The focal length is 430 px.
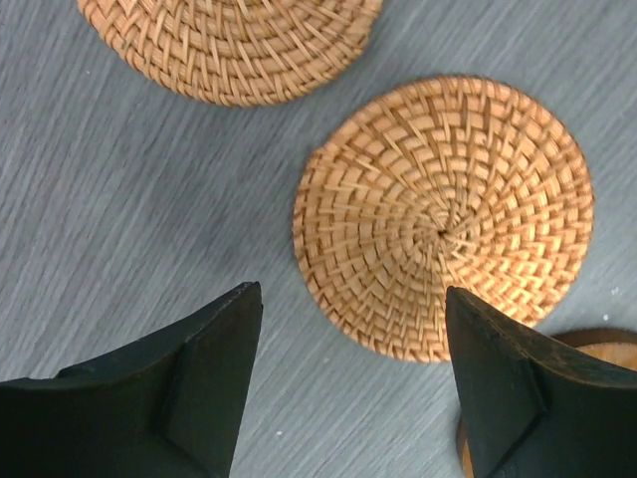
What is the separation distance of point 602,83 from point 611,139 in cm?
2.0

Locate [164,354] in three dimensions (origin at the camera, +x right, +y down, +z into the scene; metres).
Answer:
(-0.030, 0.023, 0.088)

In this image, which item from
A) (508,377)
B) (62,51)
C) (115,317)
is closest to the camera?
(508,377)

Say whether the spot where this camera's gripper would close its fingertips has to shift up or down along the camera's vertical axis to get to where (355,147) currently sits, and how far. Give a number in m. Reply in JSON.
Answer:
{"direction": "up", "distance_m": 0.049}

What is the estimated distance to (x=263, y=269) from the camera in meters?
0.164

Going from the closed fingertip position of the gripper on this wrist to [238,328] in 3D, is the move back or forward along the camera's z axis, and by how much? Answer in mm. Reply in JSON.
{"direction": "back", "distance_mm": 26}

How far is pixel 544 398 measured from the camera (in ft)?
0.217

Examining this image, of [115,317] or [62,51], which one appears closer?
[62,51]

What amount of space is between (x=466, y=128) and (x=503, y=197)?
0.092 feet

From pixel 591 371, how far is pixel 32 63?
0.564 feet

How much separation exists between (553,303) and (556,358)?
0.091 metres

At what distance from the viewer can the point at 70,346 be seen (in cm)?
18.0

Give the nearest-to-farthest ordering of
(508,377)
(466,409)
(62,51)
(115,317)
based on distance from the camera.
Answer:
(508,377) < (466,409) < (62,51) < (115,317)

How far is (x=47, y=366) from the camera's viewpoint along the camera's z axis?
0.184 meters

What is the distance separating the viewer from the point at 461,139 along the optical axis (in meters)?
0.138

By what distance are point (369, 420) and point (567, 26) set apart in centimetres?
16.9

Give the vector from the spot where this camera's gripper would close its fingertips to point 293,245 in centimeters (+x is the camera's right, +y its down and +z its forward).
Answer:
(-2.1, -1.6, 1.1)

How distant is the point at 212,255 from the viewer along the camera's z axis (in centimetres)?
16.3

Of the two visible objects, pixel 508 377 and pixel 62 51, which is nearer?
pixel 508 377

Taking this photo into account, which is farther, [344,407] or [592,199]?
[344,407]

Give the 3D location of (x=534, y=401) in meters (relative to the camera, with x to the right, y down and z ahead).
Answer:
(0.037, 0.028, 0.070)

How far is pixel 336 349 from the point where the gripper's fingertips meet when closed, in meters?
0.037

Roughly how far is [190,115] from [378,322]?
0.327 ft

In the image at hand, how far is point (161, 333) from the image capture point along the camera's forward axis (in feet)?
0.334

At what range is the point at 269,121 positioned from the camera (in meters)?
0.144

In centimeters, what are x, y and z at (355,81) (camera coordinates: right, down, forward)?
(1.2, -5.1, 13.8)

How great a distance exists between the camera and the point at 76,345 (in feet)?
0.590
